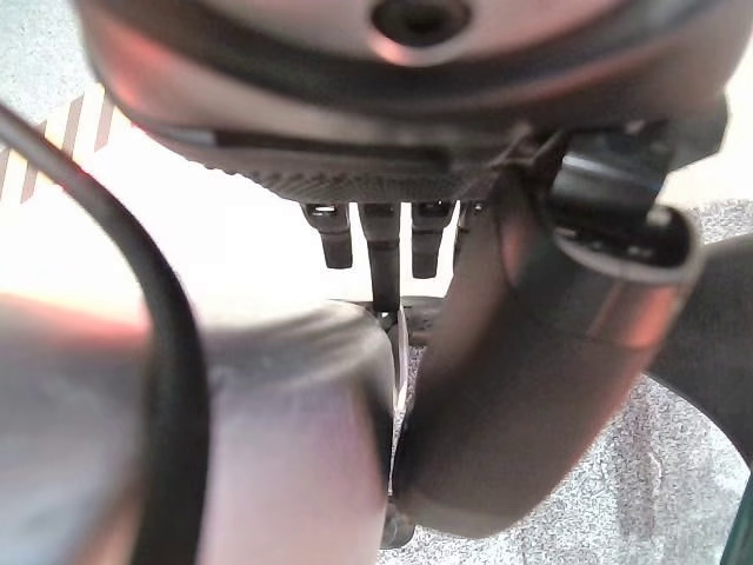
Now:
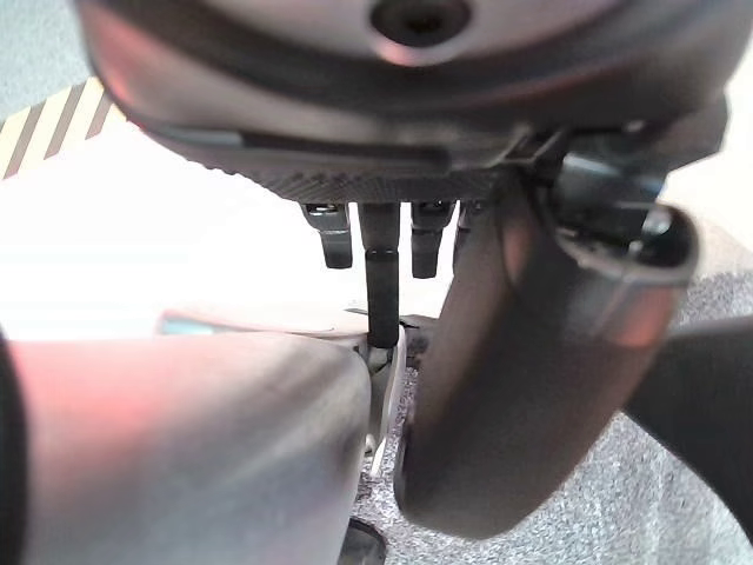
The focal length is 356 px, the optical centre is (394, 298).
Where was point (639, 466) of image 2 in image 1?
[638, 404]
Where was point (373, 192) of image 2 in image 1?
on the gripper
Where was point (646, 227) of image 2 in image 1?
on the gripper
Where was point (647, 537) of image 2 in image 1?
[656, 468]
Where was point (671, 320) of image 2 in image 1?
on the gripper
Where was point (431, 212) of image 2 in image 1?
on the gripper
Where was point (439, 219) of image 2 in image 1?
on the gripper
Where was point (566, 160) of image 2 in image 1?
on the gripper
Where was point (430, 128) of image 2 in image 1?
on the gripper
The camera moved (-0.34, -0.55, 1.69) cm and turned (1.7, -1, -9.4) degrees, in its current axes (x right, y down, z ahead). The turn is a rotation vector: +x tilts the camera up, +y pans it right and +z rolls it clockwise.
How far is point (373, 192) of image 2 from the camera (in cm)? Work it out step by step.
In image 1: it moves with the camera, so can't triangulate
Depth ≈ 8.0 cm
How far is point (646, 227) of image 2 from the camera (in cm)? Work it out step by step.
In image 1: it moves with the camera, so can't triangulate
Depth ≈ 5.7 cm
